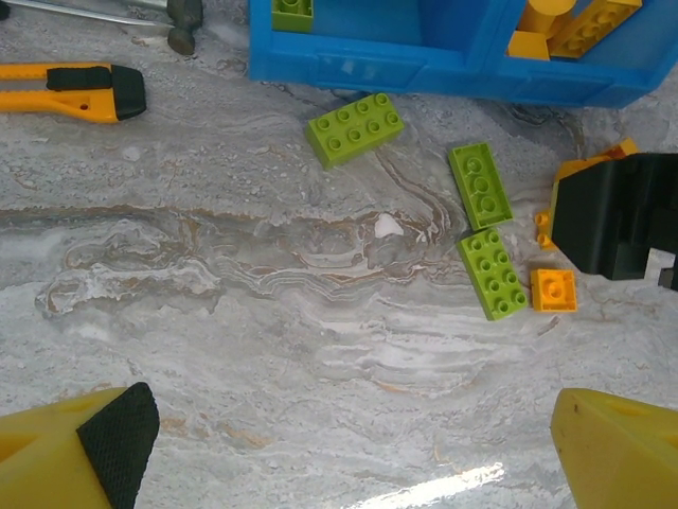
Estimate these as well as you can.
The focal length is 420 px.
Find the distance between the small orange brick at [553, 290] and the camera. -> 31.8 cm.
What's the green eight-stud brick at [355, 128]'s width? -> 3.3 cm.
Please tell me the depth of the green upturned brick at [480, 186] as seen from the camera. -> 31.9 cm.
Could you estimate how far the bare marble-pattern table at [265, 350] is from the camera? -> 26.8 cm.
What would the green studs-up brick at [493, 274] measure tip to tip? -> 6.3 cm.
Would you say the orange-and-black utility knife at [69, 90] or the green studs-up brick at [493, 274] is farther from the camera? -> The green studs-up brick.
